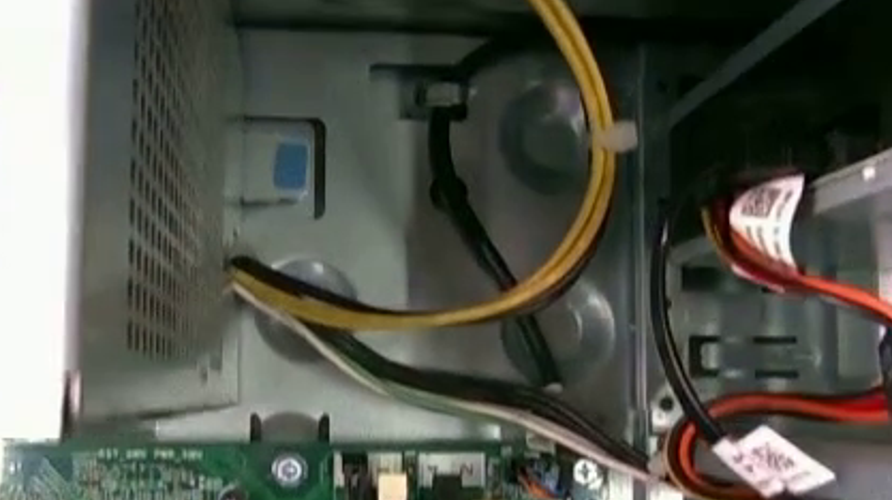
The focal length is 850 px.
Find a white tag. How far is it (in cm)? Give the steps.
Position in the image: (764, 212)
Opposite edges: (729, 213), (791, 220)
Size in the image = sqrt((791 - 729)^2 + (220 - 213)^2) = 62 px
Real size: about 1.1 cm
Depth = focal length * real size / size in the image = 850 * 1.1 / 62 = 15.1 cm
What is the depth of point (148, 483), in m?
0.204
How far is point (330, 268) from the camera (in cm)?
22.0
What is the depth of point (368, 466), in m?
0.205
